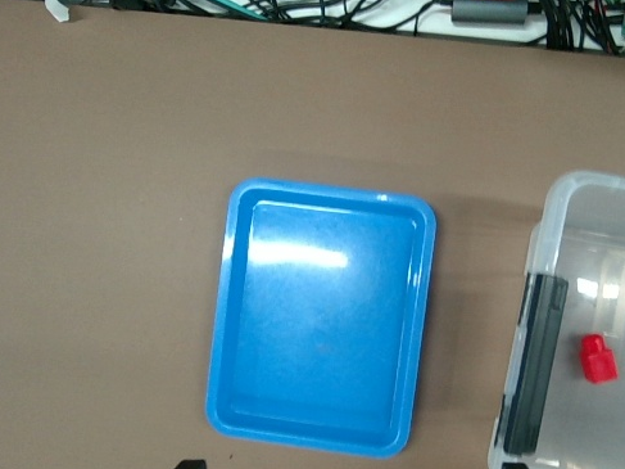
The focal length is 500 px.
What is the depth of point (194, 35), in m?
0.651
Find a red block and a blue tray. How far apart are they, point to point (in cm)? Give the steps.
Red block: pixel (599, 365), depth ≈ 60.9 cm
Blue tray: pixel (325, 279), depth ≈ 65.6 cm
Offset across the image ≈ 35.9 cm
Depth offset = 65.6 - 60.9 = 4.7 cm
Distance = √(offset across the image² + depth offset²) = √(35.9² + 4.7²) = 36.2 cm
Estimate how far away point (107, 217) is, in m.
0.664
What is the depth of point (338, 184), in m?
0.651
